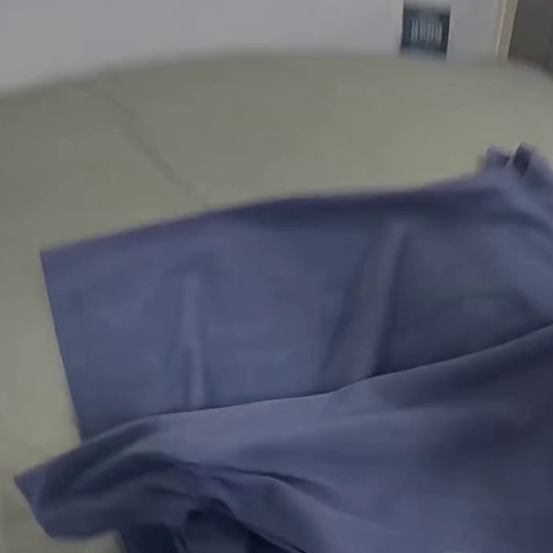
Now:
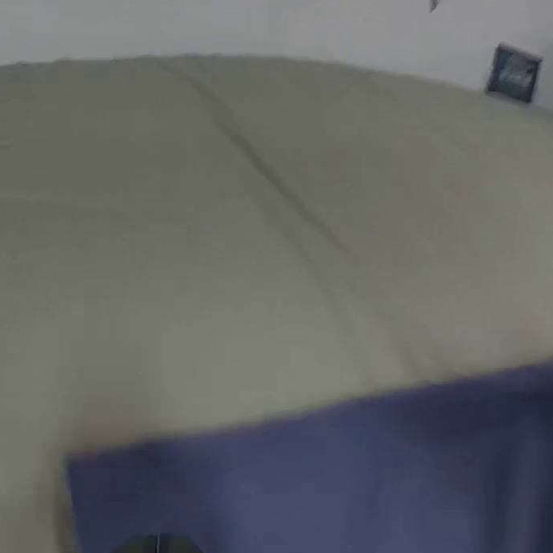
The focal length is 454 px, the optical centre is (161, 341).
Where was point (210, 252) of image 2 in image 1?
[106, 243]
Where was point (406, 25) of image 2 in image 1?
[298, 5]
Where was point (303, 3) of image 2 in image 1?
[196, 3]
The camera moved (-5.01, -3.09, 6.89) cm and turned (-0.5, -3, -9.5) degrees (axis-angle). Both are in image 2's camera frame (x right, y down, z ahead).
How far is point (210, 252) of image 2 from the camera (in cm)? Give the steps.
In image 1: (106, 243)
Lens distortion: small
With the camera's turn undone = (106, 243) rotated by (0.5, 3, 9.5) degrees = (147, 234)
Parallax in x = 147 - 210 = -63 px
Pixels from centre = 147 - 161 = -14 px
Depth = (focal length · move right - pixels from centre · move ahead) / parallax = (454 · (-5.01) - (-14) · 6.89) / (-63) = (-2274.54 - (-96.46)) / (-63) = -2178.08 / (-63) = 34.6 cm
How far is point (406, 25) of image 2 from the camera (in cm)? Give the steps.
In image 1: (298, 5)
Lens distortion: too large to triangulate
Estimated depth ≈ 75.9 cm
